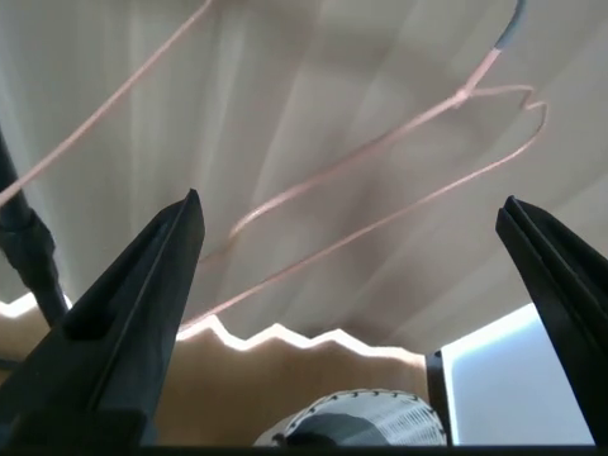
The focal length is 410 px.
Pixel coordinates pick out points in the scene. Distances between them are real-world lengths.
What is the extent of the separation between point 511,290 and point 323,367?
0.543m

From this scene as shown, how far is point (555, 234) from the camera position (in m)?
0.184

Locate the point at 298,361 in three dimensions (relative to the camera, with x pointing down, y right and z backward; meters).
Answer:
(0.369, -0.013, -1.128)

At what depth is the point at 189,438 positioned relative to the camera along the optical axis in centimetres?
96.8

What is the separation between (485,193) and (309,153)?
268 millimetres

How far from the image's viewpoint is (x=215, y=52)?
0.414m

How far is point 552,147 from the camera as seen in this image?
1.661 feet

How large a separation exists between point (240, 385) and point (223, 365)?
67 millimetres

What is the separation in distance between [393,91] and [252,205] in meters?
0.275

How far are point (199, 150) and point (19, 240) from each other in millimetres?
282

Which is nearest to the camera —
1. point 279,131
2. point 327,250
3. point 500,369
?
point 279,131

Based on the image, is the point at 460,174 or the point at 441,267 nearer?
the point at 460,174

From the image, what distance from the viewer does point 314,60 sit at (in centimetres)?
41.4

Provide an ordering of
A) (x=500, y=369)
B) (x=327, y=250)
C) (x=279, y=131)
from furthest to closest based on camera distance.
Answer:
1. (x=500, y=369)
2. (x=327, y=250)
3. (x=279, y=131)

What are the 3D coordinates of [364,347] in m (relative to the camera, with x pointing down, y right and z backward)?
(0.348, 0.177, -1.179)

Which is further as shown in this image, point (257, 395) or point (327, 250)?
point (257, 395)

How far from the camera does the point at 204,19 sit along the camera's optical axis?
1.276 feet

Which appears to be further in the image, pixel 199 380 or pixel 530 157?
pixel 199 380

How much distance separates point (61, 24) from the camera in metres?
0.406

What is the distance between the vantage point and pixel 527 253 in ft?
0.623

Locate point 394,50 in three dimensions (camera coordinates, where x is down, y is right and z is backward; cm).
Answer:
(-17.6, 9.0, -40.0)

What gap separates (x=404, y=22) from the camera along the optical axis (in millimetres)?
375

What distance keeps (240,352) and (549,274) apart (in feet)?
3.334
